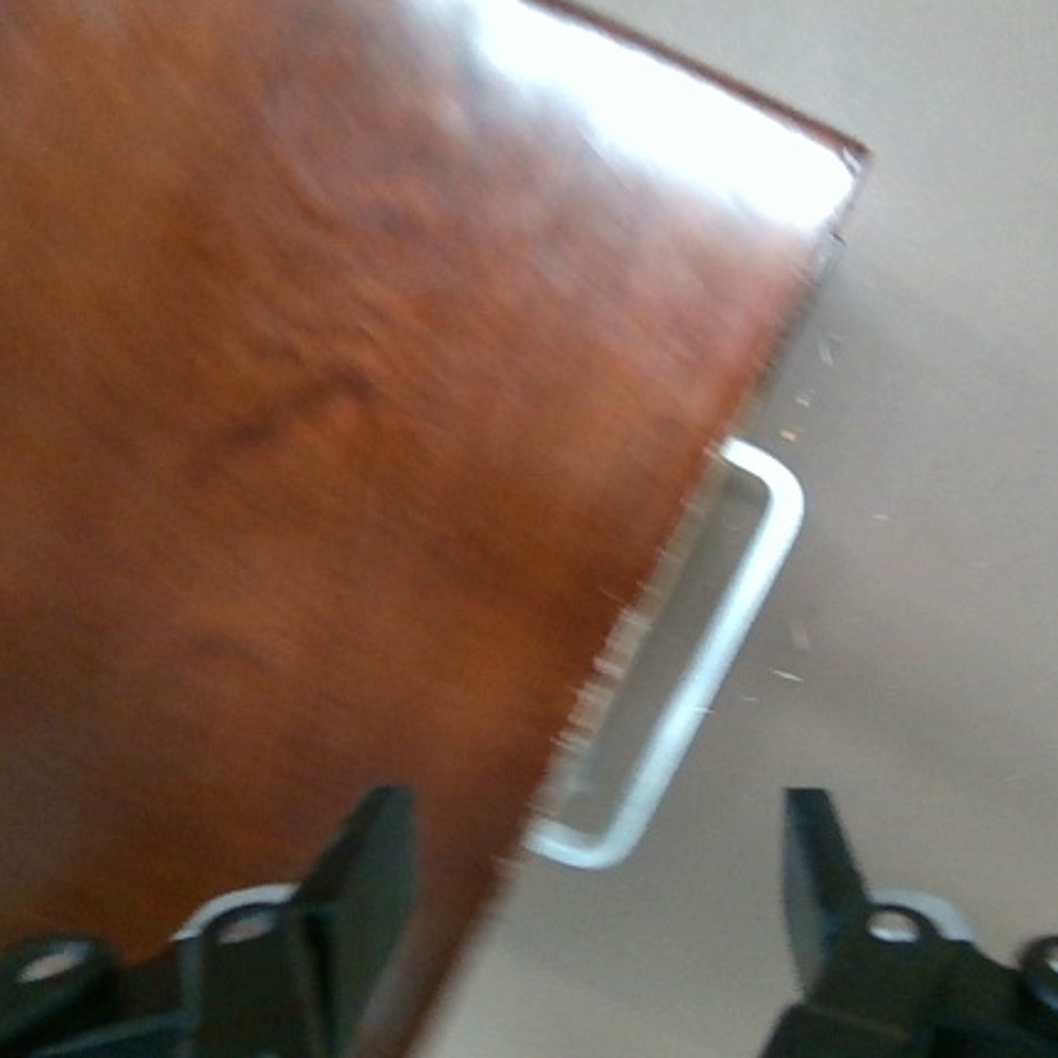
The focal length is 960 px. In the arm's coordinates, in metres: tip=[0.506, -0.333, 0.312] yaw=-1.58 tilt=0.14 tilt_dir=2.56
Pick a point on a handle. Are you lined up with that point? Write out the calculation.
Handle: pixel (588, 849)
Going straight down, the gripper lands at: (645, 616)
Gap right in the image ≈ -0.053 m
Gap up in the image ≈ -0.205 m
Image right, in the arm's axes = (cos(yaw), sin(yaw)) = (cos(-1.58), sin(-1.58)) = (-0.009, -1.000)
Image up, in the arm's axes = (-sin(yaw), cos(yaw)) = (1.000, -0.009)
Move = gap right * image right + gap up * image up = -0.053 * (-0.009, -1.000) + (-0.205) * (1.000, -0.009) = (-0.205, 0.055) m
Target = tip + move = (0.506, -0.333) + (-0.205, 0.055) = (0.301, -0.278) m
Length of the move = sqrt((-0.205)^2 + 0.055^2) = 0.212 m
Lined up (within 0.02 m)? 0.212 >= 0.02, so no
